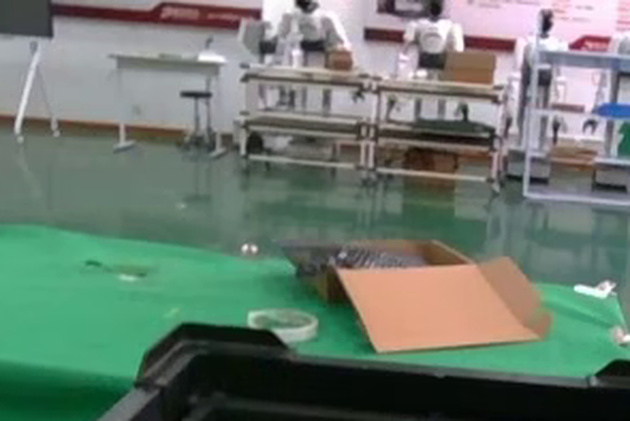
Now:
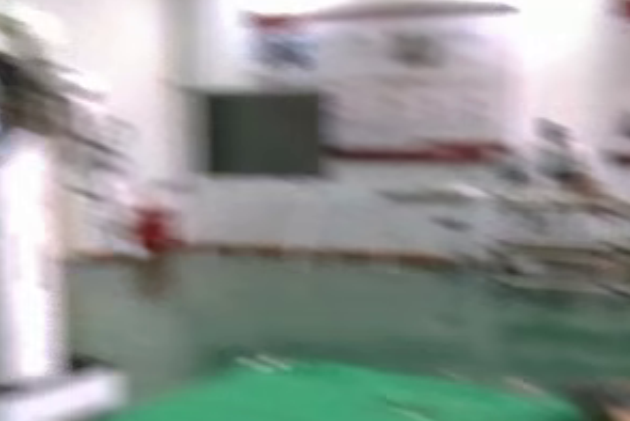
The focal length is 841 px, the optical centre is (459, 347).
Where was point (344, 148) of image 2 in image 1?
[69, 4]
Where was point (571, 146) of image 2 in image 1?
[321, 16]
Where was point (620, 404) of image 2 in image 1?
[339, 260]
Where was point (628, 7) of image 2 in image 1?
out of view
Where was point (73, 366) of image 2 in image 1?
out of view
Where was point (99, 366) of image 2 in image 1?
out of view
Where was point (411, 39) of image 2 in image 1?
out of view
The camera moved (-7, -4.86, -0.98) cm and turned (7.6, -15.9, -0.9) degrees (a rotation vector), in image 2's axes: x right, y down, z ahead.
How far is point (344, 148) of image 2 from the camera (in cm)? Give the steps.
Match in image 1: (69, 4)
Lens distortion: small
Without the rotation = (69, 4) rotated by (-7.6, 15.9, 0.9) degrees = (340, 146)
Disparity in x = 340 − 344 = -4 px, too small to triangulate
Estimated depth ≈ 748.1 cm
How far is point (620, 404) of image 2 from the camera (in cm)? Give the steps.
Match in image 1: (339, 260)
Lens distortion: small
Without the rotation = (339, 260) rotated by (-7.6, 15.9, 0.9) degrees = (575, 373)
Disparity in x = 575 − 620 = -45 px
Pixels from centre = 575 − 459 = 116 px
Depth = (focal length × move right − pixels from centre × move ahead) ÷ disparity = (841 × (-7) − 116 × (-0.98)) ÷ (-45) = (-5887 − (-113.68)) ÷ (-45) = -5773.32 ÷ (-45) = 128.3 cm
